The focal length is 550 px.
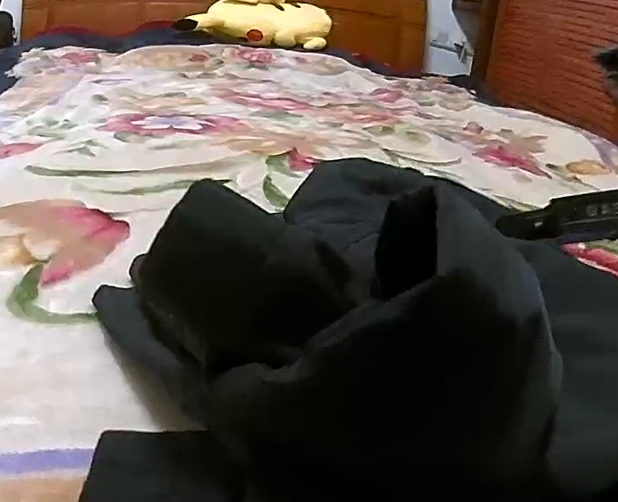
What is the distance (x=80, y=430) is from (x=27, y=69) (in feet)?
4.673

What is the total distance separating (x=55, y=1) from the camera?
65.60 inches

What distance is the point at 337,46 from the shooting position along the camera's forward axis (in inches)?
77.43

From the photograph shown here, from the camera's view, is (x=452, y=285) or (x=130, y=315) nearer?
(x=452, y=285)

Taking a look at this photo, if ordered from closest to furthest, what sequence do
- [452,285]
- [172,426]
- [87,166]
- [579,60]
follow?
[452,285]
[172,426]
[87,166]
[579,60]

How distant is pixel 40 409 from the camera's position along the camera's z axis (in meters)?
0.198

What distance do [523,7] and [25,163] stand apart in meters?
1.637

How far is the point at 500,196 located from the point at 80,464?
59.9 centimetres

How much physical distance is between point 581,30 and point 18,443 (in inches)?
64.25

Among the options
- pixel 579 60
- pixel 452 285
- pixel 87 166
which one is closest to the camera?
pixel 452 285

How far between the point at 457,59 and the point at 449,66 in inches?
2.04

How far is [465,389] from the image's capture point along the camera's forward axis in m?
0.104

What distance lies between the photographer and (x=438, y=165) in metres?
0.735

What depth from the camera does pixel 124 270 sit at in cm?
34.1

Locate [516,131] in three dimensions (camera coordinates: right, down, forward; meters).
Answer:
(0.425, -0.265, 1.075)

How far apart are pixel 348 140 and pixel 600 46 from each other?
3.209 feet

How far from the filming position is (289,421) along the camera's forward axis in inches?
4.30

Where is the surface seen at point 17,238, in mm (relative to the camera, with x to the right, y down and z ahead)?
(-214, -19, 370)

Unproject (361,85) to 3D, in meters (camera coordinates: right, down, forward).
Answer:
(0.152, -0.480, 1.528)

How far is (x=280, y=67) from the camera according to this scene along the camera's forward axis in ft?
5.166

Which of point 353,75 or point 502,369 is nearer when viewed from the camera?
point 502,369

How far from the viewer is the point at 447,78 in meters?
1.901

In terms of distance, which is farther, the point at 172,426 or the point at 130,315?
the point at 130,315
